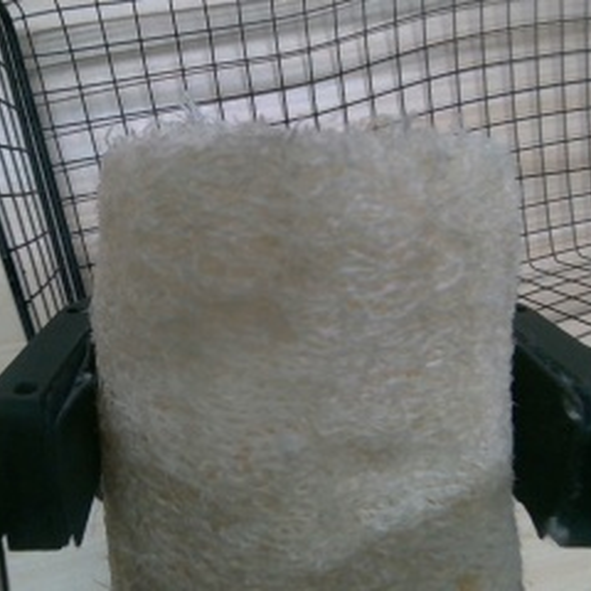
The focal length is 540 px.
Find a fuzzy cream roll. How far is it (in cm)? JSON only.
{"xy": [306, 272], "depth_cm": 6.1}
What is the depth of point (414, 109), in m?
0.227
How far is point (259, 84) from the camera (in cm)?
21.1
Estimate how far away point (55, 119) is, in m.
0.197
